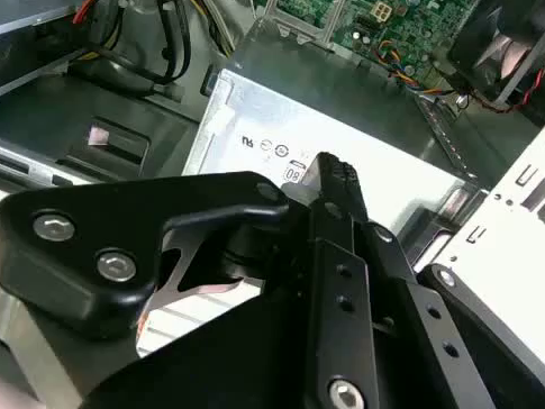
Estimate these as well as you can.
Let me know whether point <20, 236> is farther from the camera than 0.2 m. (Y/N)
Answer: N
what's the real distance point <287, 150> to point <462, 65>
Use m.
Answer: 0.124
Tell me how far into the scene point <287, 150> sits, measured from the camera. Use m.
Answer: 0.221
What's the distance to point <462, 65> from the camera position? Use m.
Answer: 0.258
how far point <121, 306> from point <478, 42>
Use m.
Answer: 0.263
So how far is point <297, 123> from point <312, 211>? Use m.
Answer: 0.106
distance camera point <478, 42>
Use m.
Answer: 0.258
